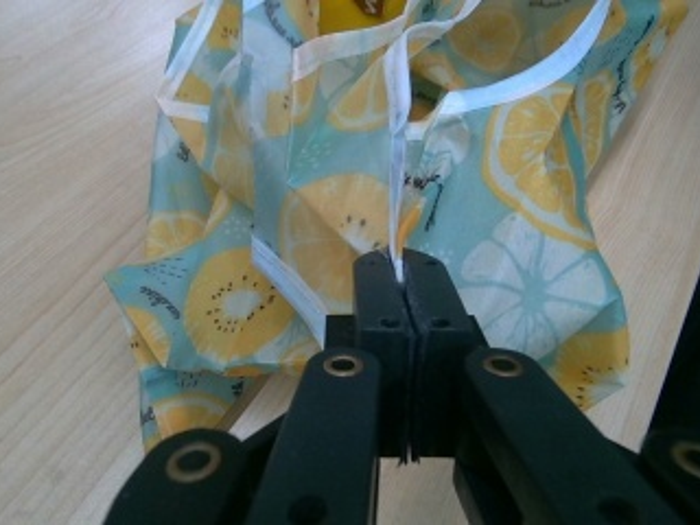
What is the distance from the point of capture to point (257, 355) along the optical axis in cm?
16.3

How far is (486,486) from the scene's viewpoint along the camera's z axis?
2.80 inches

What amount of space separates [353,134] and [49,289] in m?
0.18

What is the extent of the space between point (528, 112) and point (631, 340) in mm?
153

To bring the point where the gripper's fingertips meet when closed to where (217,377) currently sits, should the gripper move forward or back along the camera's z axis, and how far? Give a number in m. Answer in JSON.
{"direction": "forward", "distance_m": 0.079}

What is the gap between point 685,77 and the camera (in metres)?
0.32

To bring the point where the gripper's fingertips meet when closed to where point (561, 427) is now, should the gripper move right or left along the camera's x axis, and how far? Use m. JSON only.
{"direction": "right", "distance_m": 0.017}

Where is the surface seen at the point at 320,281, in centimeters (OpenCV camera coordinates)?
(-0.9, 0.5, 13.6)

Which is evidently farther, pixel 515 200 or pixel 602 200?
pixel 602 200

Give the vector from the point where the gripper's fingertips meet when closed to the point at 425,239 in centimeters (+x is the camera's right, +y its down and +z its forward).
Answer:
(1.2, -1.4, 1.5)

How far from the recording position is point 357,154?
0.12 m

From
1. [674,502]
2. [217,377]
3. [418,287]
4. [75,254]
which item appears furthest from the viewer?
[75,254]

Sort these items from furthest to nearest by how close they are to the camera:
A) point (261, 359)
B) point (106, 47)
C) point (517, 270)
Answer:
point (106, 47) → point (261, 359) → point (517, 270)

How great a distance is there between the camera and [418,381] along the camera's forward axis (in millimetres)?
81

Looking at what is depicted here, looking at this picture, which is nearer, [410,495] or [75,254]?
[410,495]

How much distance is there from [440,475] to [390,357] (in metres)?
0.14

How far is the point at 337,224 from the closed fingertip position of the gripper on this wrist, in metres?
0.02

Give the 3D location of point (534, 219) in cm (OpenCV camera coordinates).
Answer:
(5.0, -1.2, 12.9)

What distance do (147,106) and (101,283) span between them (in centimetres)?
11.9

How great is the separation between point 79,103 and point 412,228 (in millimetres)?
254

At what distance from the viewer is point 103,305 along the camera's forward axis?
0.23 m

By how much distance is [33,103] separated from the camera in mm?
282

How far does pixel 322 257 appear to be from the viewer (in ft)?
0.44

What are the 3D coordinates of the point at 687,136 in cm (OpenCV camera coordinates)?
(21.0, -7.8, 29.5)

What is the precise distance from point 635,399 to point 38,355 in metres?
0.27

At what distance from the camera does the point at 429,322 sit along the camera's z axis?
0.08 meters

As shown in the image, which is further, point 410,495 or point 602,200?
point 602,200
